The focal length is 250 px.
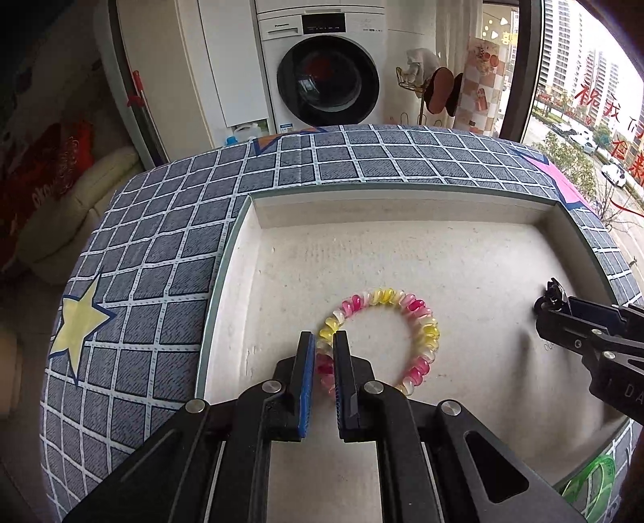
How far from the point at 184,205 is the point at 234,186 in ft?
0.19

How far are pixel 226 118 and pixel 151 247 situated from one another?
1.22 metres

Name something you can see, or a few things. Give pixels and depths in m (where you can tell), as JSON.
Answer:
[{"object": "green bangle", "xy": [592, 483]}, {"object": "tray", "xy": [403, 209], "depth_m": 0.176}, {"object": "coil bracelet", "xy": [380, 342]}, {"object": "checked tablecloth", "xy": [161, 250], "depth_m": 0.194}]

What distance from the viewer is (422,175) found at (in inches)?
8.99

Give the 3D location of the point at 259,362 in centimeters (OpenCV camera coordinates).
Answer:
(-3.6, 4.9, 13.0)

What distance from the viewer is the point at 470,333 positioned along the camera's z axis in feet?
0.42

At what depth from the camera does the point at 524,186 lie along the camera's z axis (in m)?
0.22

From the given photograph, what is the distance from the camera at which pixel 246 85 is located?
2.994ft

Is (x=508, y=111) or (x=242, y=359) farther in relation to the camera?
(x=508, y=111)

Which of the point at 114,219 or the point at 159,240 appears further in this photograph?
the point at 114,219

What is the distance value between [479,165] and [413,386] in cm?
27.8

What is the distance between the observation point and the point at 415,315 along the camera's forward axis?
0.428 ft

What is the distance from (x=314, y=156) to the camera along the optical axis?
0.855 feet

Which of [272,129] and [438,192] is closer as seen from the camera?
[438,192]

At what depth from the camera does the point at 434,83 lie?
74.5 cm

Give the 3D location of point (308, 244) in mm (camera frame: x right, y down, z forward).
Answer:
(-12, -22, 177)

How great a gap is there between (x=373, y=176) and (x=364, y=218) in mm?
74

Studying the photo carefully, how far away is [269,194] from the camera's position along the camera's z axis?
0.553 ft
